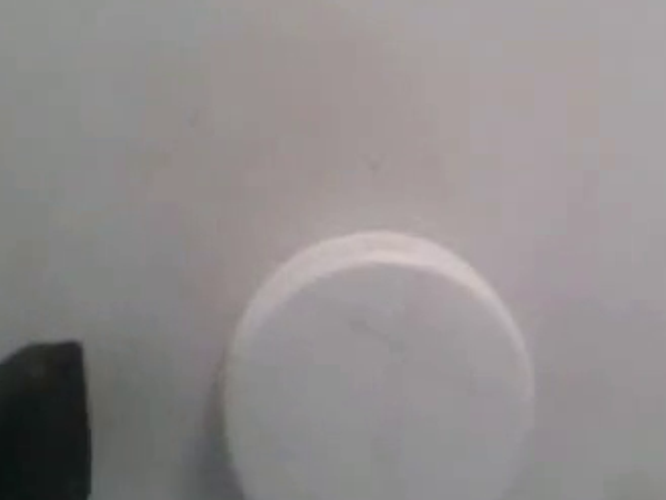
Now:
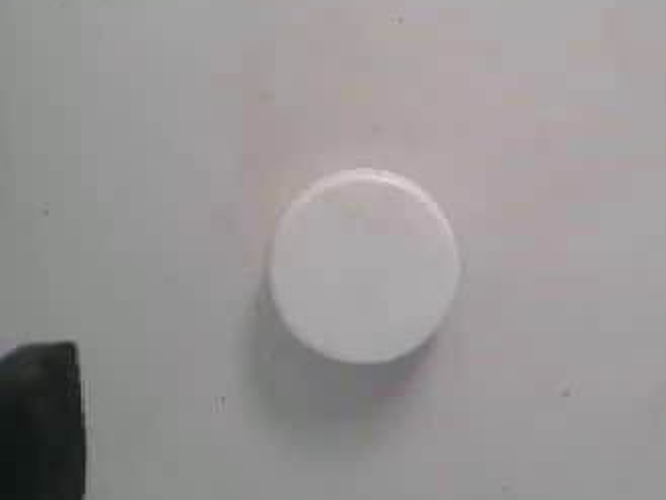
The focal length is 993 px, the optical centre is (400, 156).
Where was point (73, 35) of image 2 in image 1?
out of view
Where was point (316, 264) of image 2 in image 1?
[298, 411]
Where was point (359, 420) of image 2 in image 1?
out of view
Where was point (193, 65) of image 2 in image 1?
[63, 83]
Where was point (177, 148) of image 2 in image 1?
[47, 226]
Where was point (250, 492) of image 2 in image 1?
out of view
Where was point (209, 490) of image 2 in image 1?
out of view
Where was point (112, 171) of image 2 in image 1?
out of view
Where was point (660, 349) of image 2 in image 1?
out of view
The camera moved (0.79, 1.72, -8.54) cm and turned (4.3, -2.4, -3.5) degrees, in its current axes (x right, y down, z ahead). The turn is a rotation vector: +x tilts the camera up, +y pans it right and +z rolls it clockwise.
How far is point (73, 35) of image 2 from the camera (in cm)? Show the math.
Same point in image 1: out of view, so can't triangulate
Estimated depth ≈ 21.0 cm
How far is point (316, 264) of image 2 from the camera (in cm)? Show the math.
Same point in image 1: (298, 411)
Lens distortion: small
Without the rotation = (298, 411) rotated by (-4.3, 2.4, 3.5) degrees = (320, 485)
Disparity in y = 485 − 264 = 221 px
Pixels from centre = 485 − 156 = 329 px
Depth = (focal length × move down − pixels from centre × move ahead) / disparity = (993 × 1.72 − 329 × (-8.54)) / 221 = (1707.96 − (-2809.66)) / 221 = 4517.62 / 221 = 20.4 cm
